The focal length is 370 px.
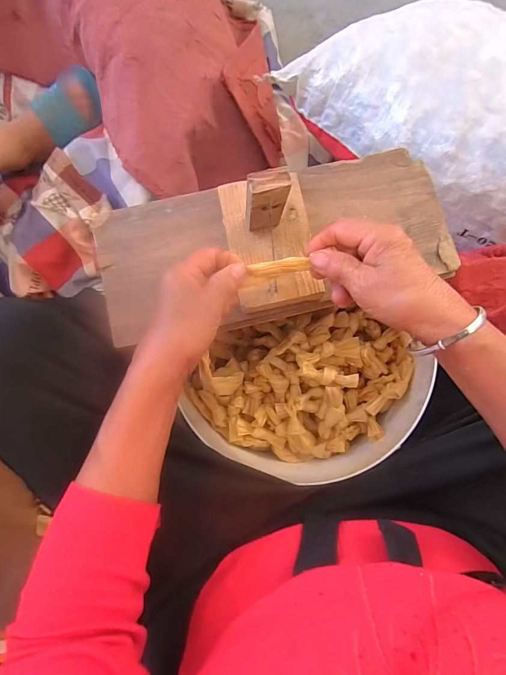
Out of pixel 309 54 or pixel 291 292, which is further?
pixel 309 54

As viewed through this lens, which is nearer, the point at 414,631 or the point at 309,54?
the point at 414,631

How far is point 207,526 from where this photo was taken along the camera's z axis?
353 millimetres

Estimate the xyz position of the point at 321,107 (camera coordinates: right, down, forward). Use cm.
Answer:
(11.5, -38.3, 61.9)

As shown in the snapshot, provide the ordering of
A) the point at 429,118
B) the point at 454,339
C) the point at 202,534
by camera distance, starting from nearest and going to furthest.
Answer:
the point at 454,339, the point at 202,534, the point at 429,118

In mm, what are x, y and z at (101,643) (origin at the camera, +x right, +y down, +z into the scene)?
(-97, 196, 239)

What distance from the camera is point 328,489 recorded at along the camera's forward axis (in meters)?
0.364

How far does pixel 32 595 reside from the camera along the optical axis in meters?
0.250

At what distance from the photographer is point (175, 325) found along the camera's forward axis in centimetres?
28.4

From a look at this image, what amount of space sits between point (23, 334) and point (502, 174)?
2.001 feet

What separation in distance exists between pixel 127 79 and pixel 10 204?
341 mm

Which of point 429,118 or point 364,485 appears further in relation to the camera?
point 429,118

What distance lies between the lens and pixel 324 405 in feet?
1.586

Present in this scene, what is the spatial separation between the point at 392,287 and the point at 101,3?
2.115 feet

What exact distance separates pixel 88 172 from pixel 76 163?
0.027m

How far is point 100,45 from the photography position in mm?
580

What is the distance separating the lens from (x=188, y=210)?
42.2 centimetres

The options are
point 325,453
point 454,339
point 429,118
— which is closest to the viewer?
point 454,339

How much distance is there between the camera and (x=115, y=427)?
10.78 inches

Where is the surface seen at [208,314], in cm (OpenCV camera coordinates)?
(-3.5, -1.8, 29.3)

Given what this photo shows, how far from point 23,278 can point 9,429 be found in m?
0.428

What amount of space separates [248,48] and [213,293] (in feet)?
1.990

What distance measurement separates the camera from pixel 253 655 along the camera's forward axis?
0.731ft
